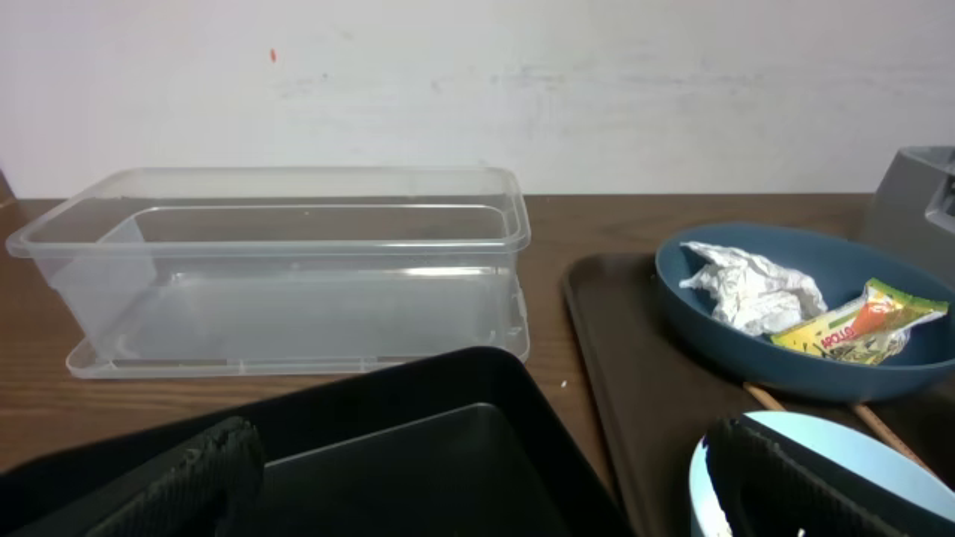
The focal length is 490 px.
If the gripper must move toward the white tissue at (767, 297), should it shift right or left in this view?
right
If a tool sits on the left side of the white tissue at (767, 297) in the camera's view and pushes it sideways, will the white tissue at (767, 297) move away from the gripper?
yes
Which direction, left or right, would you tug the dark-blue bowl at (840, 261) to get it farther from the middle of the image?
right
